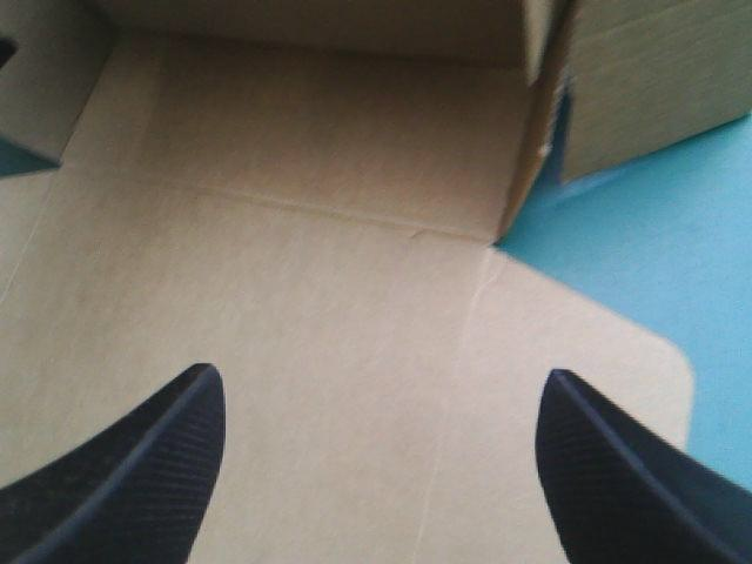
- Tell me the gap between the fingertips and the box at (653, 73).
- It measures 167 mm.
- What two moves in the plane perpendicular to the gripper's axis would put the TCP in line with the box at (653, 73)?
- You'd move 100 mm right and 60 mm up.
